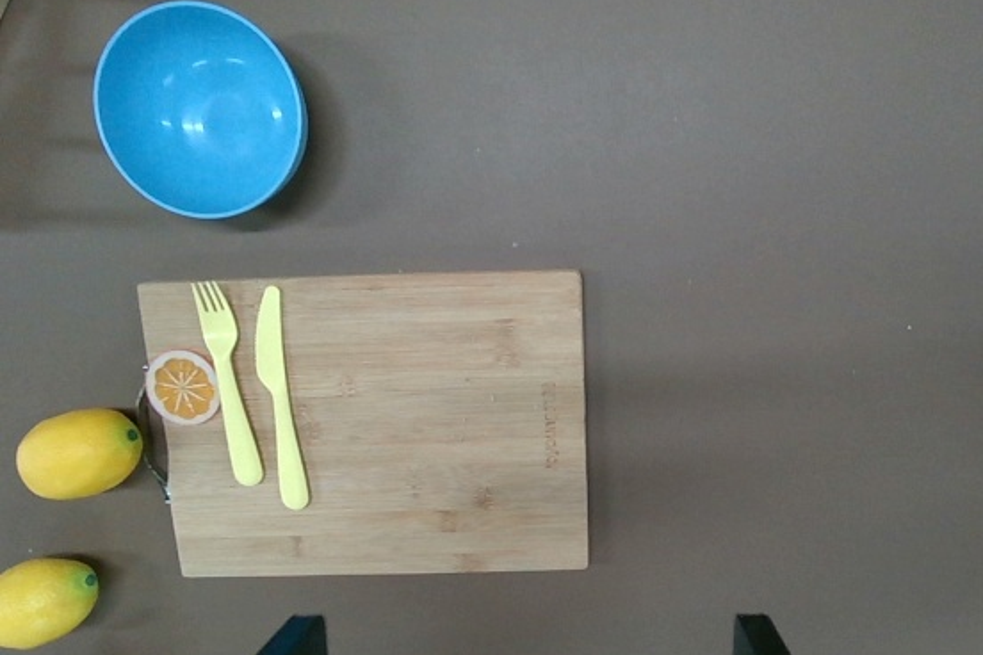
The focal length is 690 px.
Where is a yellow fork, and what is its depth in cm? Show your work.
Pixel: (228, 381)
Edge pixels: (209, 282), (254, 484)
Size in the image = √((254 - 209)² + (484 - 282)²) = 207 px
Real size ≈ 15.8 cm
Depth = focal length · real size / size in the image = 690 · 15.8 / 207 = 52.7 cm
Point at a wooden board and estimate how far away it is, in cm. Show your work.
Pixel: (385, 426)
Edge pixels: (143, 430), (585, 420)
Size in the image = √((585 - 143)² + (430 - 420)²) = 442 px
Real size ≈ 35.1 cm
Depth = focal length · real size / size in the image = 690 · 35.1 / 442 = 54.8 cm
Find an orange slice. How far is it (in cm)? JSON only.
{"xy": [184, 385], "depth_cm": 52.2}
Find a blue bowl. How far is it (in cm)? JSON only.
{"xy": [198, 111], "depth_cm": 48.6}
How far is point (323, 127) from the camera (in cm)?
50.2
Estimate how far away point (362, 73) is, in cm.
49.5
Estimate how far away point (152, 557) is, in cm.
56.9
